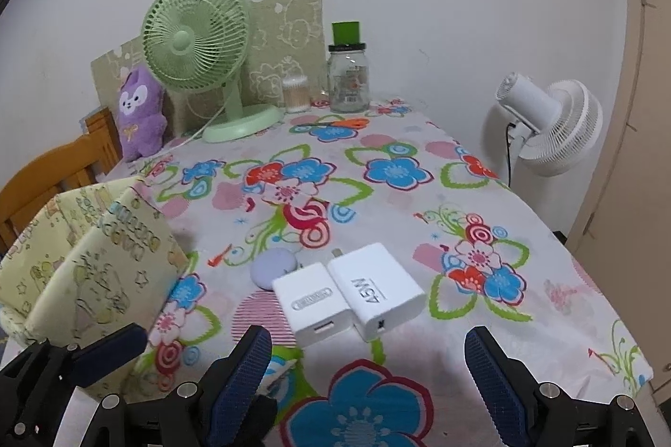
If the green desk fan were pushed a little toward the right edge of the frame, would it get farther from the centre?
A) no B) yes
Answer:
A)
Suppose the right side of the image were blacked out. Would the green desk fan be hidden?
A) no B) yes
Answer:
A)
